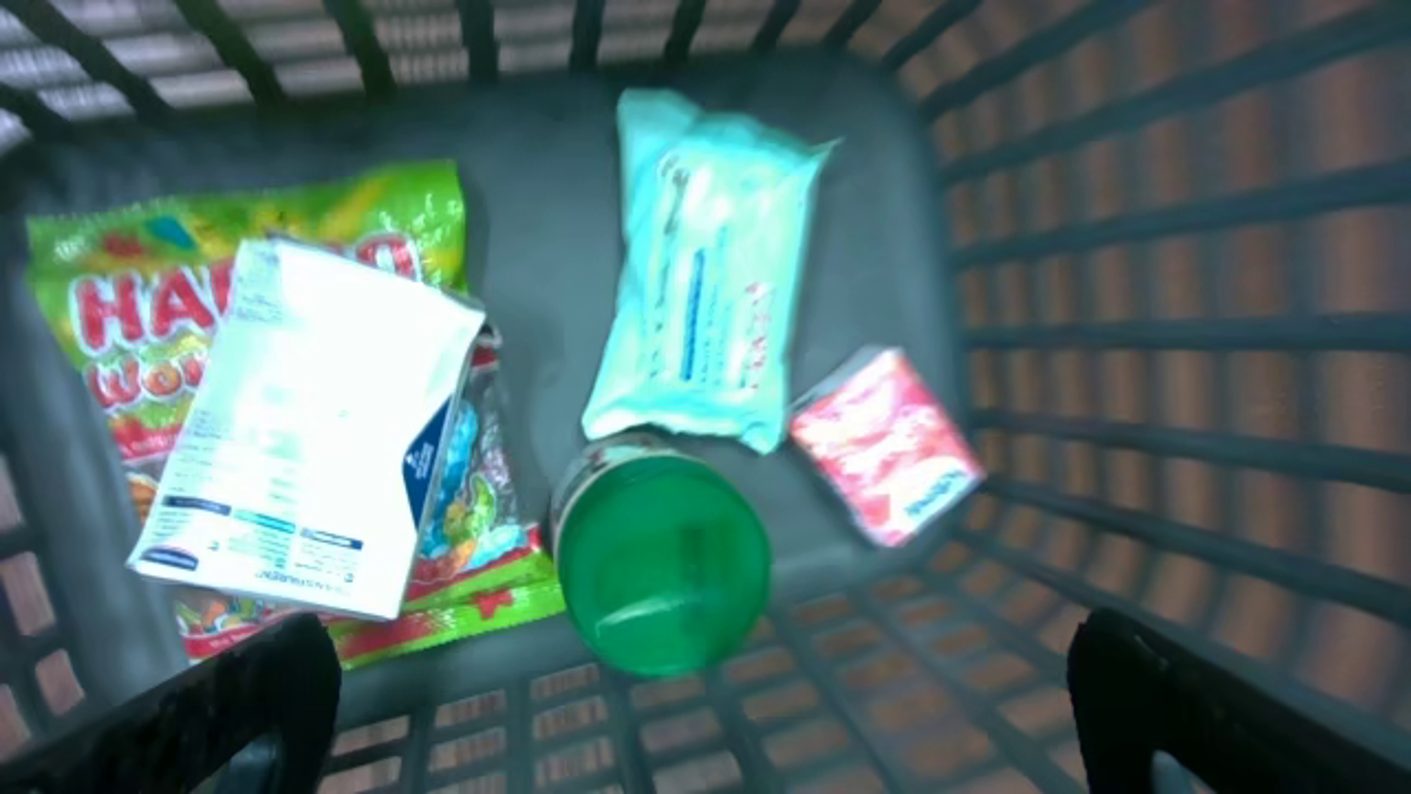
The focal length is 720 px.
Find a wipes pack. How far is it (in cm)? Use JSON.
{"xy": [717, 173], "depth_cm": 26.3}
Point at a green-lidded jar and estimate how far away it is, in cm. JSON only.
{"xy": [664, 561], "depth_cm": 21.3}
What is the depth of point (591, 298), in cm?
28.9
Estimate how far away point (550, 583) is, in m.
0.277
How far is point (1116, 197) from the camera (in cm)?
23.0
